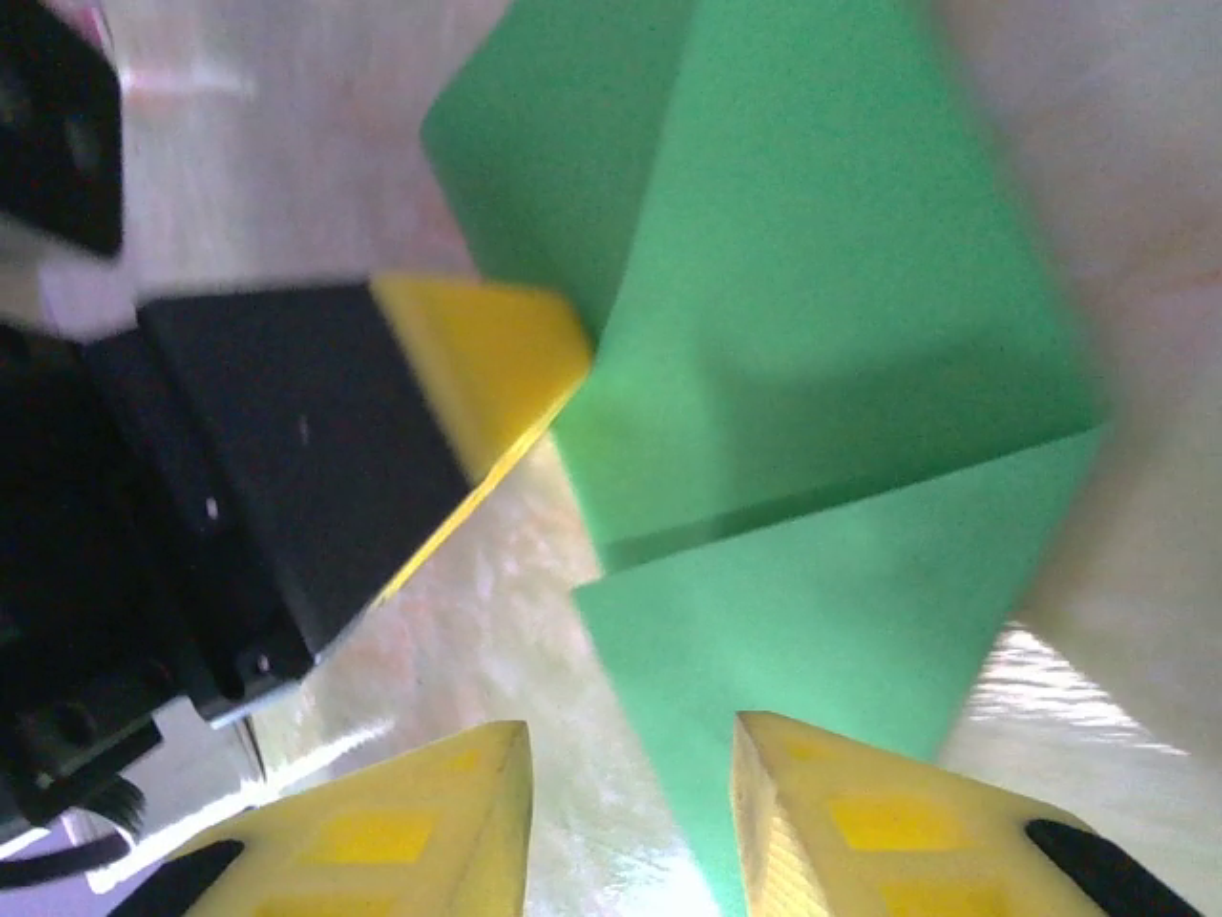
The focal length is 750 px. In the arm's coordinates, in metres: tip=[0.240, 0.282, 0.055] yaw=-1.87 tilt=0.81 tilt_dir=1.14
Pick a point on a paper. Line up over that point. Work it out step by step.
Paper: pixel (850, 619)
Where the gripper would land: (821, 617)
Gap right in the image ≈ 0.005 m
Gap up in the image ≈ 0.001 m
Image right, in the arm's axes = (cos(yaw), sin(yaw)) = (cos(-1.87), sin(-1.87)) = (-0.295, -0.956)
Image up, in the arm's axes = (-sin(yaw), cos(yaw)) = (0.956, -0.295)
Move = gap right · image right + gap up · image up = 0.005 · (-0.295, -0.956) + 0.001 · (0.956, -0.295) = (-0.001, -0.005) m
New position = tip + move = (0.240, 0.282) + (-0.001, -0.005) = (0.239, 0.277) m
Distance to move = √((-0.001)² + (-0.005)²) = 0.005 m
Lined up before moving (within 0.02 m)? 0.005 < 0.02, so yes
